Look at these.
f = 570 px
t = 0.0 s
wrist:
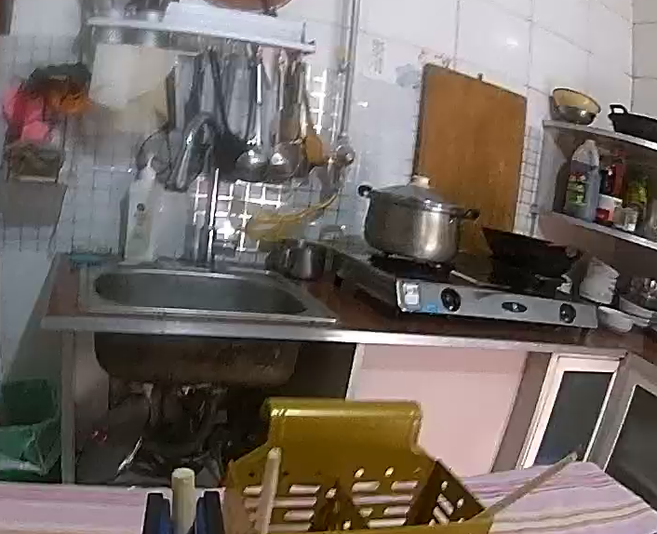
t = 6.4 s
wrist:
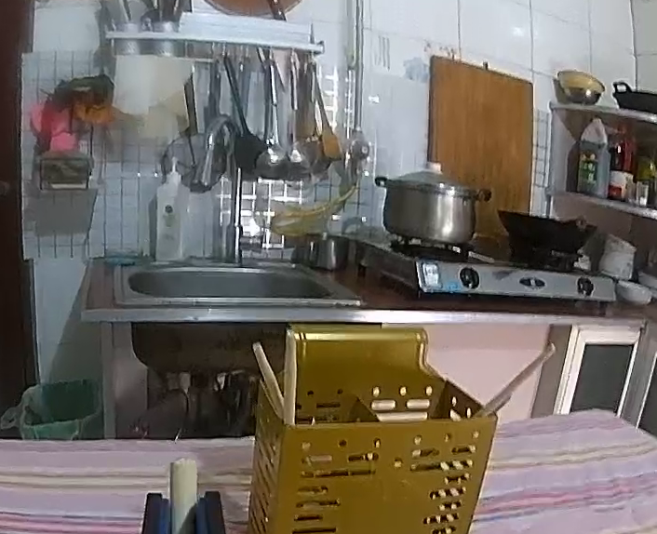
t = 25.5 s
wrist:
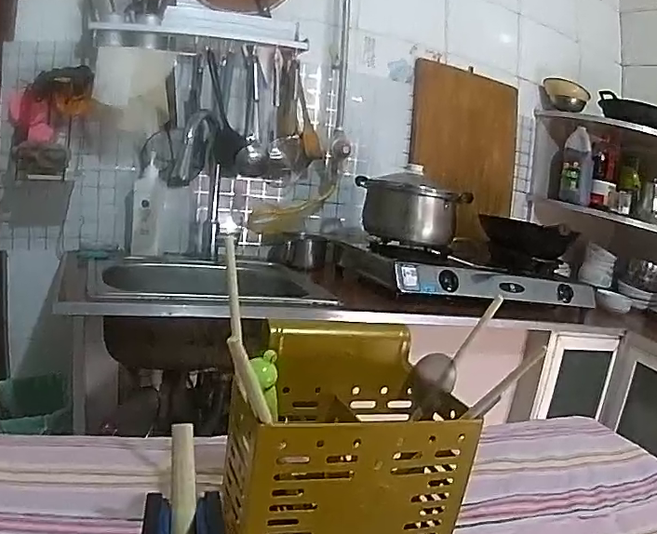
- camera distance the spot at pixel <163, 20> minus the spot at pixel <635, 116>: -0.4 m
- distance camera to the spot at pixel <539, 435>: 0.6 m
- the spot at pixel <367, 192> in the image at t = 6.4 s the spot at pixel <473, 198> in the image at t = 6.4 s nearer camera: the spot at pixel <473, 198> in the image at t = 6.4 s
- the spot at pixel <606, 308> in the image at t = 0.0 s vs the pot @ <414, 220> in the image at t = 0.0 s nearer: the pot @ <414, 220> in the image at t = 0.0 s
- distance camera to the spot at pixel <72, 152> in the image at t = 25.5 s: 1.4 m
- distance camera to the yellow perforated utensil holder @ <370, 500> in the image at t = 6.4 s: 0.3 m
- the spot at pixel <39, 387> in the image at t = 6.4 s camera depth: 1.4 m
